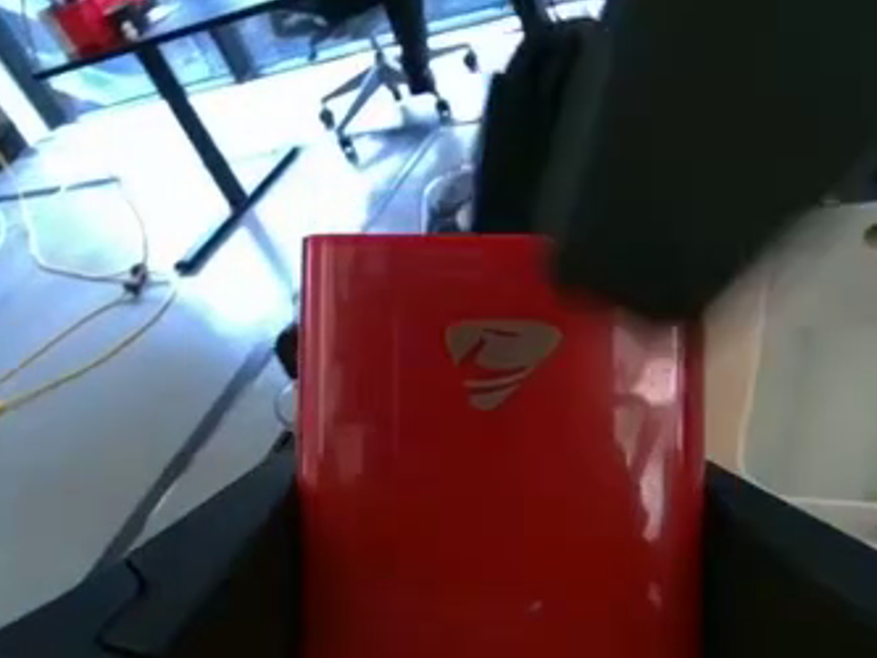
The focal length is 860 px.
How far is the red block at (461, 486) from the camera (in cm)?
9.4
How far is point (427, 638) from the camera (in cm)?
9.2
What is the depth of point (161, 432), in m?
2.29
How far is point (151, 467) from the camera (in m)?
2.19
